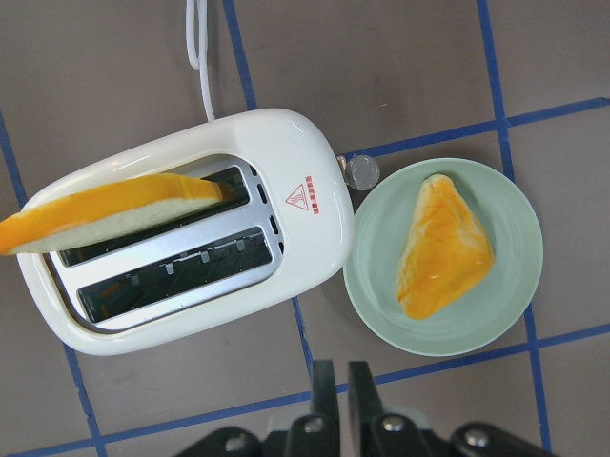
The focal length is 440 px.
How much distance lies between the spot at <275, 348> and the spot at <311, 363>, point to point in cm? Return JSON.
=> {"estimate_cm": 4.1}
I'd like to know which is nearer the camera: the spot at <311, 363> or the spot at <246, 155>. Return JSON.
=> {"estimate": "spot at <246, 155>"}
Distance of the spot at <183, 188> from the lens in cm? Return JSON.
=> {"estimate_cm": 23.8}
If you measured straight from the spot at <183, 188> to the spot at <246, 155> with a ruler, what would you get in cm? Return JSON.
=> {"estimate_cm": 5.5}
I need the actual distance from the spot at <454, 427> to the spot at <377, 387>, not the on-screen one. (in cm) Return JSON.
=> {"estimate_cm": 9.8}
For this image, determine the depth of the spot at <275, 348>. (in cm) Return JSON.
=> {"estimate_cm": 46.7}
